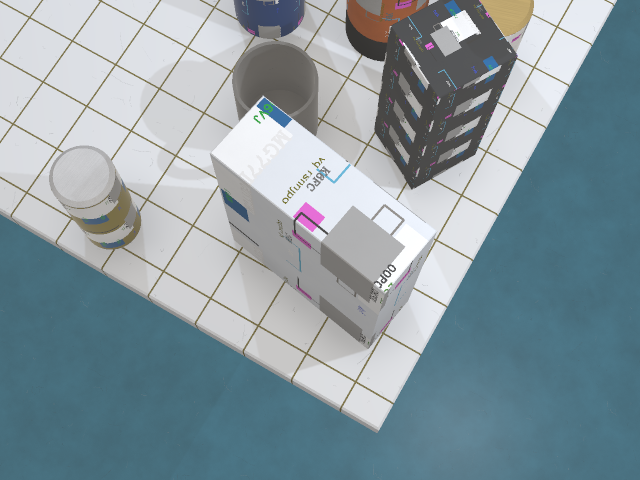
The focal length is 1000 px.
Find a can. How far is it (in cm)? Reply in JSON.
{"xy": [95, 196], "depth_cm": 79.5}
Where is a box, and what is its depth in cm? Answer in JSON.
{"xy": [440, 86], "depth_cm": 74.0}
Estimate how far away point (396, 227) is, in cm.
69.4
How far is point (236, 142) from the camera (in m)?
0.71
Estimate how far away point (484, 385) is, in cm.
161.9
